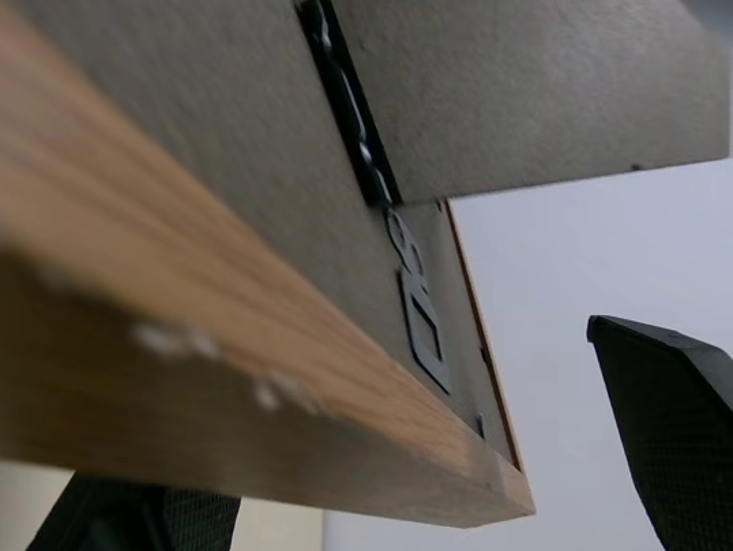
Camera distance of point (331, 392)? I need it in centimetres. I'd say 5.4 centimetres.
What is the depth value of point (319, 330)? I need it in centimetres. Roughly 5.9 centimetres from the viewpoint.
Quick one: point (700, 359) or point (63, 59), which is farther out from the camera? Point (700, 359) is the more distant one.
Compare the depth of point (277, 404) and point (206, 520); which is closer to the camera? Point (277, 404) is nearer.
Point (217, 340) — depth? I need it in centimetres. The depth is 3.8 centimetres.
